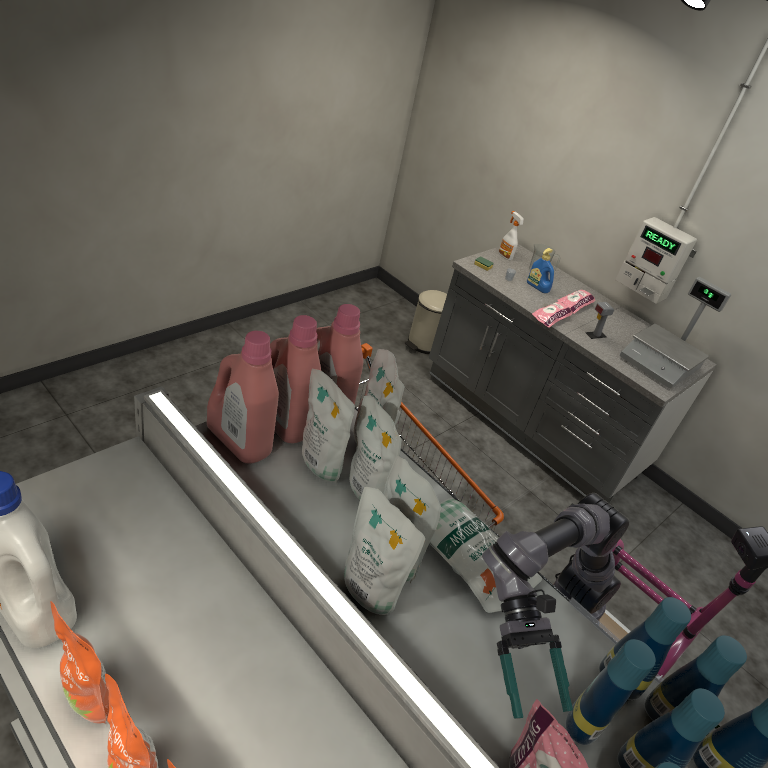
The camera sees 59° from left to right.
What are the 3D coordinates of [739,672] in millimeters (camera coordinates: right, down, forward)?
(1657, 1344, 3173)

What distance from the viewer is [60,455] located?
339.2 centimetres

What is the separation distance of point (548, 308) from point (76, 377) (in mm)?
2636

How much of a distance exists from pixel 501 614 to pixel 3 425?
2.989 metres

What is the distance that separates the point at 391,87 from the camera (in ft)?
14.086

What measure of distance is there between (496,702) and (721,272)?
283.6 centimetres

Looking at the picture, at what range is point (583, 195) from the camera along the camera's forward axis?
383.2 cm

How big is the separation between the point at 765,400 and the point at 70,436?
11.671ft

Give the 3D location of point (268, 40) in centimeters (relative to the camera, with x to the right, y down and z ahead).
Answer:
(-59.7, -177.7, 352.2)

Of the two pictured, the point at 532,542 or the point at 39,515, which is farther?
the point at 39,515

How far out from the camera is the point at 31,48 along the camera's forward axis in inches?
110.57

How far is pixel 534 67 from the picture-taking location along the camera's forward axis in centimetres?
379.7

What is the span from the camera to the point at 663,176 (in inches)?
136.83

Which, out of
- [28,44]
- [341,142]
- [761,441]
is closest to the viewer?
[28,44]

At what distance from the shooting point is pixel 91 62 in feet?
9.836

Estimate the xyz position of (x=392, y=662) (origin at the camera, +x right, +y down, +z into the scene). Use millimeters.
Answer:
(14, 469, 1146)

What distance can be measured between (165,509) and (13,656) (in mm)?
388

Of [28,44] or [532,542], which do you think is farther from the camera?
[28,44]

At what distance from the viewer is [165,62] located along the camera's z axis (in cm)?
322.2

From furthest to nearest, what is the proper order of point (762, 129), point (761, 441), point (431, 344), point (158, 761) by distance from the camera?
point (431, 344), point (761, 441), point (762, 129), point (158, 761)

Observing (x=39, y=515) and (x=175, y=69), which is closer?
(x=39, y=515)

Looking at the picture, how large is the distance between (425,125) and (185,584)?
3.857m

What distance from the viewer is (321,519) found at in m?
1.559
